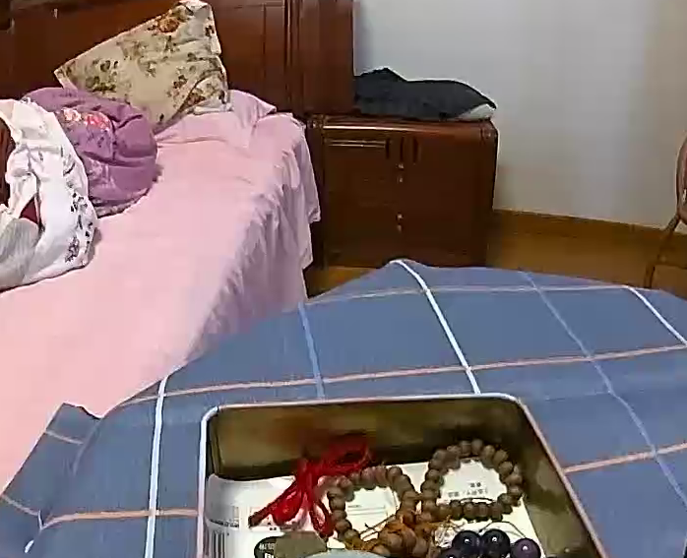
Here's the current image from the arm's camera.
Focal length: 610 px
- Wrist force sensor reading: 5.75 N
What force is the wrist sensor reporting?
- 5.75 N
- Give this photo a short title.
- Tin of beads in a bedroom
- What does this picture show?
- A bedroom with a pink-covered bed and a wooden nightstand, and in front an open tin of beaded bracelets on a blue checked cloth.
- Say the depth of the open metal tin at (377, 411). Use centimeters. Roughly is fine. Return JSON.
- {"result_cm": 28}
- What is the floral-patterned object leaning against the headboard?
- It is a pillow or cushion.
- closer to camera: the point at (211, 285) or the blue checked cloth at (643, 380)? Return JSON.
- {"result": "blue checked cloth at (643, 380)"}
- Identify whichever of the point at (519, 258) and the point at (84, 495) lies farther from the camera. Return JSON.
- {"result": "point at (519, 258)"}
